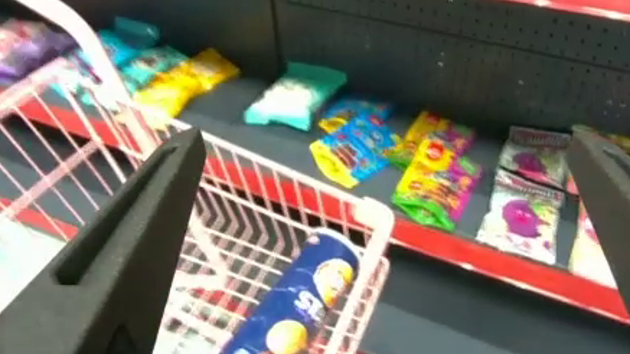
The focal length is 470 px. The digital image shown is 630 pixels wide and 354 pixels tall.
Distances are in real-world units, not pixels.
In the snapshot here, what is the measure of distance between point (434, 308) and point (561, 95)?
513 millimetres

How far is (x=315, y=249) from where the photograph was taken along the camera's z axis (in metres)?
0.490

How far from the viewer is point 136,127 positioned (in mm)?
621

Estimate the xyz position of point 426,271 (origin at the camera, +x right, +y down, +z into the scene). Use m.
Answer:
(0.259, 0.216, 1.060)

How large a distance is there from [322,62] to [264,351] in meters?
0.665

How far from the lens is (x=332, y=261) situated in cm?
48.3

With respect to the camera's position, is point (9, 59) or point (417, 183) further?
point (9, 59)

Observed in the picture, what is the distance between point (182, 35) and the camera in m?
1.107

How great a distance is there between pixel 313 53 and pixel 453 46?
0.290 metres

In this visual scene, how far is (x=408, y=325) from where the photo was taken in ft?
3.241

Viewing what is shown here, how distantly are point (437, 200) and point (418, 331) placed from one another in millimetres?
402

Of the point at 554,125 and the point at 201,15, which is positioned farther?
the point at 201,15

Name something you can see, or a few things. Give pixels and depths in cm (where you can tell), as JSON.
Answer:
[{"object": "pink cart", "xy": [325, 187]}, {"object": "blue can", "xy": [277, 323], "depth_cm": 45.0}]

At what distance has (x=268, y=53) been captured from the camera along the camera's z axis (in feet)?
3.327

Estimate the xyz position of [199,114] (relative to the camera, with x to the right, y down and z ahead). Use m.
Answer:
(-0.208, -0.117, 0.886)

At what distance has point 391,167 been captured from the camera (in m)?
0.764

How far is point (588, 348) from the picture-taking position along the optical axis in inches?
36.36
